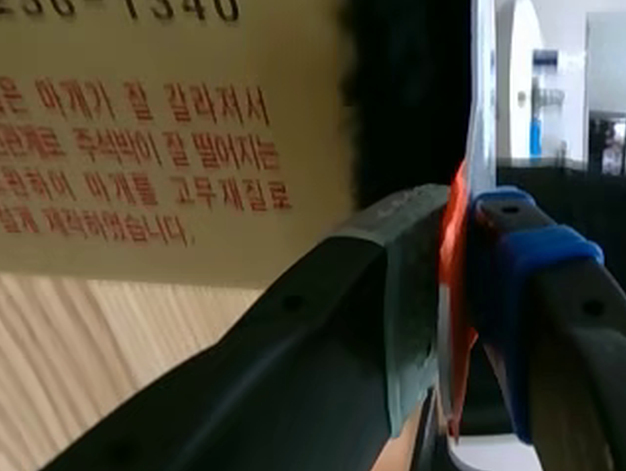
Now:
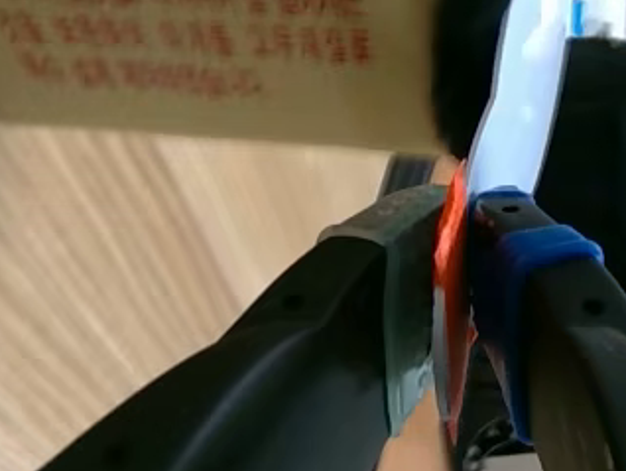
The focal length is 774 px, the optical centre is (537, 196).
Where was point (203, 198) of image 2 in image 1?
[136, 333]
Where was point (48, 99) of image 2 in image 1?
out of view
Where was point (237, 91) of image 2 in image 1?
[159, 238]
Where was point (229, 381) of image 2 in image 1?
on the gripper
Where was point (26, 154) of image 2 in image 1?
out of view
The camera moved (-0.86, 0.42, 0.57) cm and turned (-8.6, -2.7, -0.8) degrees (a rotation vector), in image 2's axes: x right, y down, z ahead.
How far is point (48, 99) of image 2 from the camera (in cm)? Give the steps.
Same point in image 1: out of view, so can't triangulate
Depth ≈ 14.5 cm
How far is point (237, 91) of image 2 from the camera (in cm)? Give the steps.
Same point in image 1: (159, 238)
Lens distortion: small
With the camera's turn undone = (159, 238) rotated by (8.6, 2.7, 0.8) degrees = (202, 117)
Parallax in x = 202 - 237 = -35 px
Pixels from centre = 202 - 537 = -335 px
Depth = (focal length · move right - pixels from centre · move ahead) / parallax = (774 · (-0.86) - (-335) · 0.57) / (-35) = (-665.64 - (-190.95)) / (-35) = -474.69 / (-35) = 13.6 cm
